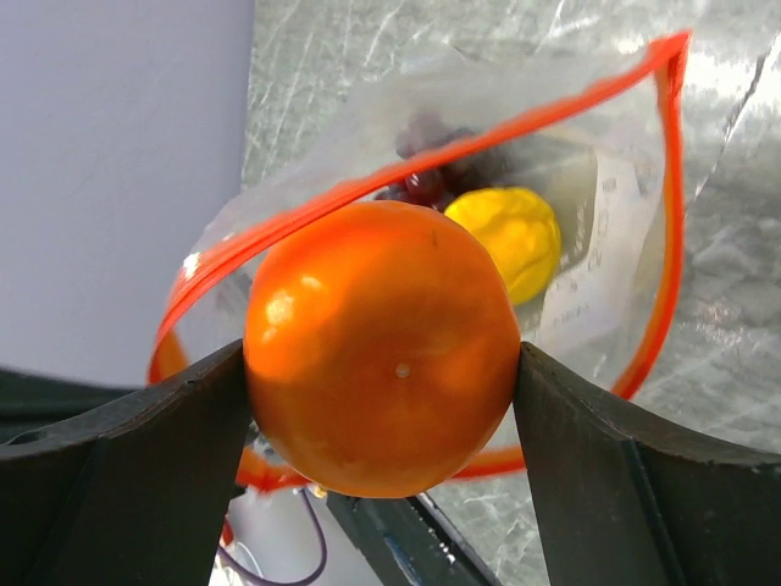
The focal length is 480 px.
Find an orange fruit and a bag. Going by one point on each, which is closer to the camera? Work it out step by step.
Orange fruit: at (383, 336), depth: about 11.3 cm
Bag: at (581, 131), depth: about 26.0 cm
Depths: 11.3 < 26.0
Answer: orange fruit
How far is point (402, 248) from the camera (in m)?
0.112
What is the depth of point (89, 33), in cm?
48.3
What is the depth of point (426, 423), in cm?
11.7
